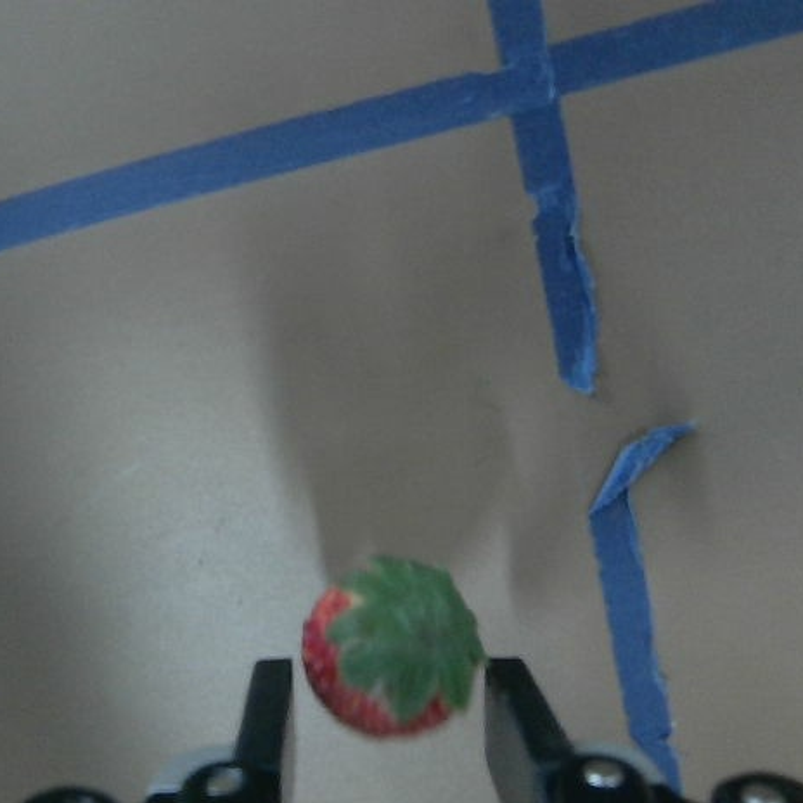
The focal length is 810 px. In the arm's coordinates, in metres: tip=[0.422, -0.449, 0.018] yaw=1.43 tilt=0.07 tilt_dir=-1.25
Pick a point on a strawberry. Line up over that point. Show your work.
Strawberry: at (391, 649)
Spot straight below the gripper: (389, 707)
Offset right in the picture ≈ 0.000 m
Offset up in the picture ≈ 0.018 m
Picture right, in the arm's axes = (cos(yaw), sin(yaw)) = (cos(1.43), sin(1.43)) = (0.140, 0.990)
Picture up, in the arm's axes = (-sin(yaw), cos(yaw)) = (-0.990, 0.140)
Move = offset right × picture right + offset up × picture up = 0.000 × (0.140, 0.990) + 0.018 × (-0.990, 0.140) = (-0.018, 0.003) m
Goal = tip + move = (0.422, -0.449) + (-0.018, 0.003) = (0.404, -0.446) m
Length of the move = √((-0.018)² + 0.003²) = 0.018 m
Lined up already (within 0.02 m)? 0.018 < 0.02, so yes
